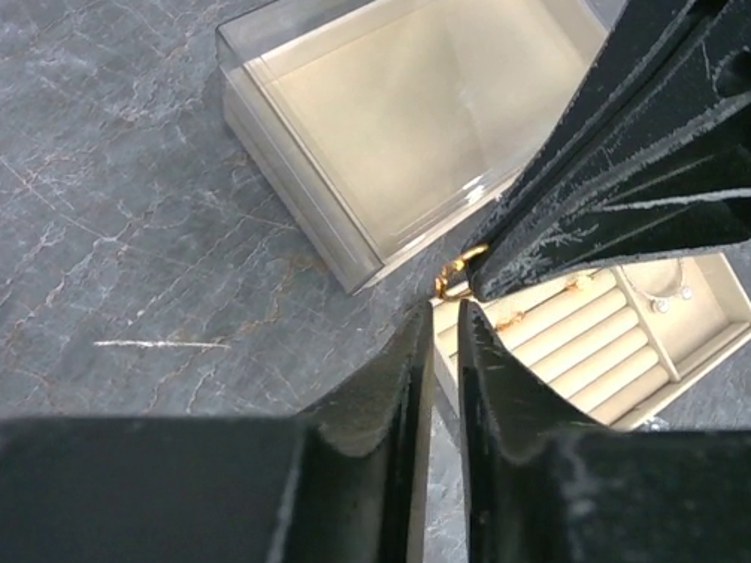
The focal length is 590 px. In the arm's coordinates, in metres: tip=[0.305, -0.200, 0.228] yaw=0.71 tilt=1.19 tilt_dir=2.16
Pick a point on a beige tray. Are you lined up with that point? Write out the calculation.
Beige tray: pixel (618, 357)
Where the gripper would land if it went straight down: (340, 375)
Error right in the picture ≈ 0.185 m
Error up in the picture ≈ 0.014 m
Picture right, in the arm's axes = (cos(yaw), sin(yaw)) = (cos(0.71), sin(0.71)) = (0.758, 0.652)
Picture up, in the arm's axes = (-sin(yaw), cos(yaw)) = (-0.652, 0.758)
Move = error right × picture right + error up × picture up = 0.185 × (0.758, 0.652) + 0.014 × (-0.652, 0.758) = (0.131, 0.131) m
Target = tip + move = (0.305, -0.200) + (0.131, 0.131) = (0.436, -0.069) m
Distance to move = √(0.131² + 0.131²) = 0.185 m
Lined up (within 0.02 m)? 0.185 ≥ 0.02, so no
